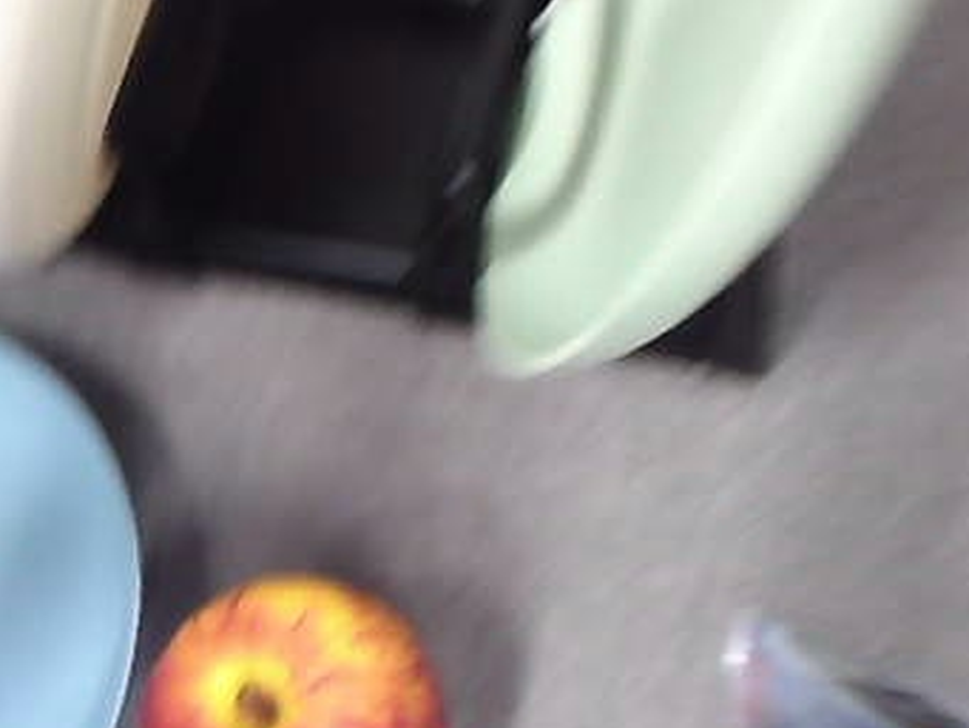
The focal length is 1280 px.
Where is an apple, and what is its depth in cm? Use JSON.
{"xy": [291, 703], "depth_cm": 29.2}
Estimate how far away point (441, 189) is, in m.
0.393
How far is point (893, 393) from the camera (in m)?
0.343
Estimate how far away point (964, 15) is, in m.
0.376
